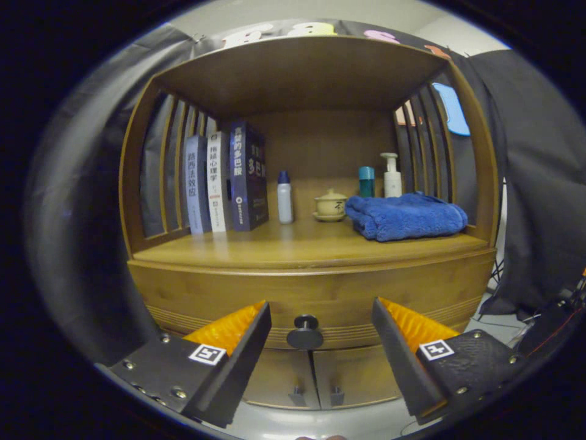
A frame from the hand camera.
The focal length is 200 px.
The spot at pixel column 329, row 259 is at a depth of twenty-one centimetres.
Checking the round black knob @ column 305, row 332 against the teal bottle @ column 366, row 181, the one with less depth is the round black knob.
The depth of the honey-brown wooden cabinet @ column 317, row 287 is twenty centimetres.
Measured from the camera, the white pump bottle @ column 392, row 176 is forty-four centimetres away.
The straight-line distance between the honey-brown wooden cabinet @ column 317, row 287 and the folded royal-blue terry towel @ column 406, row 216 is sixteen centimetres.
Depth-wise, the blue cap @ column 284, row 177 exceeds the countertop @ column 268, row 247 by nineteen centimetres.
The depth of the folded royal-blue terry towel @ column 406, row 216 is twenty-four centimetres.
